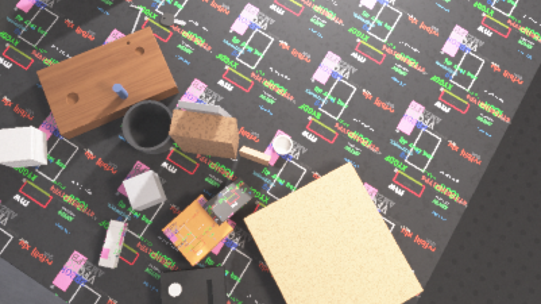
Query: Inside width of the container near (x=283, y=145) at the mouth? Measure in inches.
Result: 1
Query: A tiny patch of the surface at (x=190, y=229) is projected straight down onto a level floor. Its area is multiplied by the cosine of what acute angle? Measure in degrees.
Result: 0
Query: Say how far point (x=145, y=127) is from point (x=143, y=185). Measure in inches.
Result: 5
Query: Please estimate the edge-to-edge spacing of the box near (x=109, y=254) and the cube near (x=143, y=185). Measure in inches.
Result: 1
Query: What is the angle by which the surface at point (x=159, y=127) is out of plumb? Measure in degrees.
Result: 90
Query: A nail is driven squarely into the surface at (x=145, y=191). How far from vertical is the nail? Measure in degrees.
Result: 0
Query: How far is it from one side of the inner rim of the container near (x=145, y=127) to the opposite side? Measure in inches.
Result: 3
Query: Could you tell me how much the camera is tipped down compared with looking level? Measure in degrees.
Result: 79
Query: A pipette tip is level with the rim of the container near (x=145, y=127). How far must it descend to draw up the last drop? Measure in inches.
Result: 2
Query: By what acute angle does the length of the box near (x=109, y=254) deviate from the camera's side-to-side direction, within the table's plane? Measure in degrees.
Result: 79
